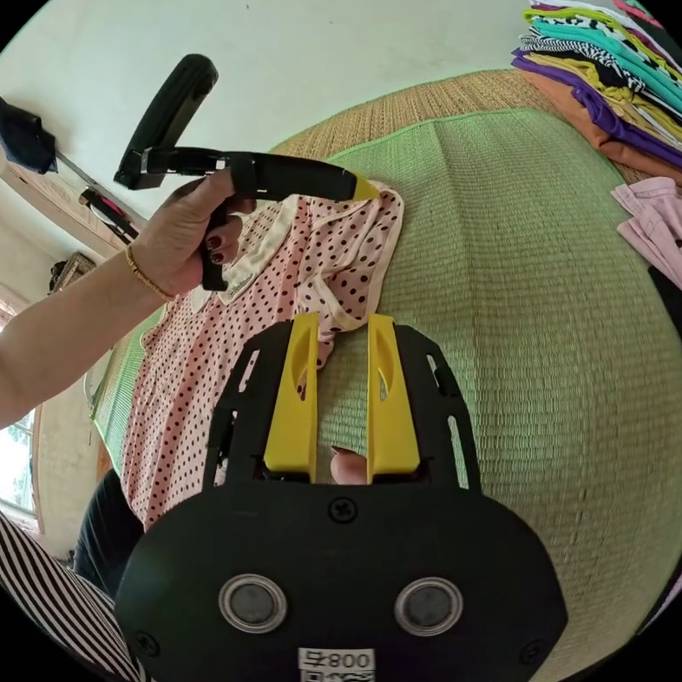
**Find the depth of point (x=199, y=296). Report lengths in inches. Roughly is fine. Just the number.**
17

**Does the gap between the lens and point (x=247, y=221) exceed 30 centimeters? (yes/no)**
yes

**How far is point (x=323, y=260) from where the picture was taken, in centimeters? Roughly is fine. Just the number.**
26

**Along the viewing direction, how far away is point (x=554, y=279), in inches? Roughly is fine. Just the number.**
5

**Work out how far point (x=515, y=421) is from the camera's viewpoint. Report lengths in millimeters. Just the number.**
127

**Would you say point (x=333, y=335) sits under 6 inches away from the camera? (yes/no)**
no

